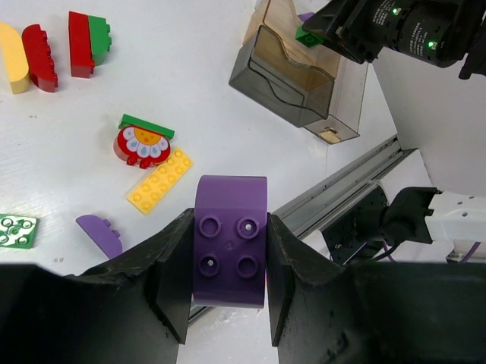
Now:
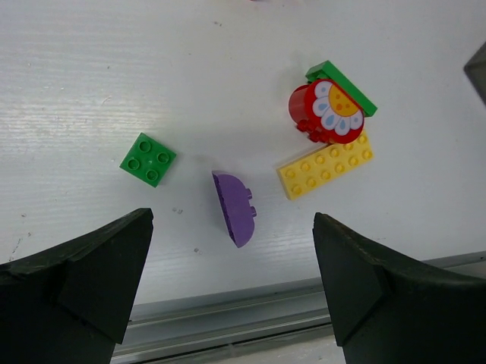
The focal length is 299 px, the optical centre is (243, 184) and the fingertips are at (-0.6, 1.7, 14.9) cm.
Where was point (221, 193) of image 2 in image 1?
[86, 230]
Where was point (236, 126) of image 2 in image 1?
[80, 181]
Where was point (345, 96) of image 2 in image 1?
[147, 131]
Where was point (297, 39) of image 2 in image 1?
[100, 106]
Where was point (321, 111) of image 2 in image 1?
[134, 147]
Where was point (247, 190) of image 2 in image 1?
[104, 221]
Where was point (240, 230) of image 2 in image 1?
[110, 249]
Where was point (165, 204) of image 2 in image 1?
[46, 258]
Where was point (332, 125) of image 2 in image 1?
[147, 153]
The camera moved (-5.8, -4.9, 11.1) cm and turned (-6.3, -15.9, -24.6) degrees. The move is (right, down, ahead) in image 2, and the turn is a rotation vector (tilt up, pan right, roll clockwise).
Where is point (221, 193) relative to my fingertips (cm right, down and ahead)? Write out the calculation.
Match in image 1: (86, 230)
Lens distortion: small
Corrected for the turn = (86, 230) rotated by (6.3, 15.9, 24.6) degrees = (181, 149)
Disparity in y = 149 - 193 = -44 px
Pixels from centre = 149 - 184 = -35 px
Depth = (focal length * move down - pixels from centre * move ahead) / disparity = (299 * (-4.9) - (-35) * 11.1) / (-44) = (-1465.1 - (-388.5)) / (-44) = -1076.6 / (-44) = 24.5 cm
Right of the camera = (x - centre x) * depth / focal length = (221 - 243) * 24.5 / 299 = -1.8 cm
Down from the camera = (y - centre y) * depth / focal length = (193 - 184) * 24.5 / 299 = 0.7 cm
From the fingertips = (right, down, depth) - fingertips = (-1.8, 0.7, 24.5) - (-0.6, 1.7, 14.9) = (-1.2, -1.0, 9.6) cm
Between the fingers? no
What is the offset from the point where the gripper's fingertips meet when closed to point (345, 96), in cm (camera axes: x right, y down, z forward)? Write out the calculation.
Match in image 1: (147, 131)
Lens distortion: small
Corrected for the turn = (147, 131) rotated by (6.3, 15.9, 24.6) degrees = (266, 82)
Disparity in x = 266 - 345 = -79 px
Pixels from centre = 266 - 243 = 23 px
Depth = (focal length * move right - pixels from centre * move ahead) / disparity = (299 * (-5.8) - 23 * 11.1) / (-79) = (-1734.2 - 255.3) / (-79) = -1989.5 / (-79) = 25.2 cm
Right of the camera = (x - centre x) * depth / focal length = (345 - 243) * 25.2 / 299 = 8.6 cm
Down from the camera = (y - centre y) * depth / focal length = (96 - 184) * 25.2 / 299 = -7.4 cm
From the fingertips = (right, down, depth) - fingertips = (8.6, -7.4, 25.2) - (-0.6, 1.7, 14.9) = (9.2, -9.1, 10.3) cm
Between the fingers? no
